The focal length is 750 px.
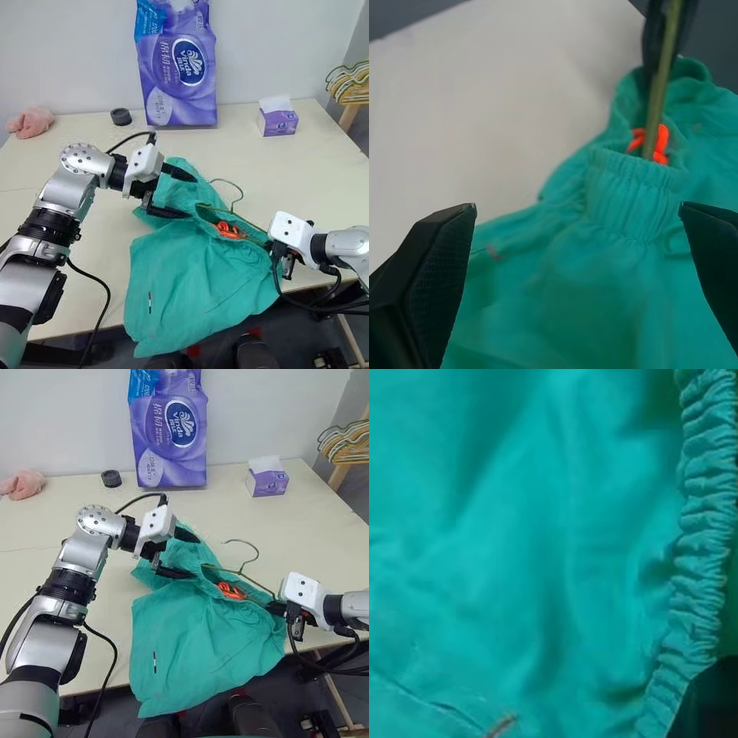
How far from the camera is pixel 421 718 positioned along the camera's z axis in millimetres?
130

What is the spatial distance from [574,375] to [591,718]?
62 millimetres

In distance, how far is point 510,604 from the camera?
13.4 cm

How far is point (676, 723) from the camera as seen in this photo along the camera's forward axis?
72 mm

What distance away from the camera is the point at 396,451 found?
0.483ft

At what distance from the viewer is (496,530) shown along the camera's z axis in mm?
139

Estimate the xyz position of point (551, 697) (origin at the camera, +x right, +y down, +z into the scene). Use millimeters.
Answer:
(0, 24, 127)

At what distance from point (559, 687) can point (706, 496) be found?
46 millimetres

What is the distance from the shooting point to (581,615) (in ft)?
0.422

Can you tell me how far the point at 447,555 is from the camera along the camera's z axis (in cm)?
14.0

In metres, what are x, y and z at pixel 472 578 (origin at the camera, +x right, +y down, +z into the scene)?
(-0.014, 0.005, 0.137)

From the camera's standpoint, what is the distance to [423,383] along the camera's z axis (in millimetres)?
147

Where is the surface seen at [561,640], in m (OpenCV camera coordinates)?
(0.002, 0.015, 0.129)

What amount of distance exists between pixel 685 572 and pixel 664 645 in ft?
0.033

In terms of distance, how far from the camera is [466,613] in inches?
5.31

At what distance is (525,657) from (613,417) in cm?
4.6

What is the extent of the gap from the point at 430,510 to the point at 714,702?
0.085 meters
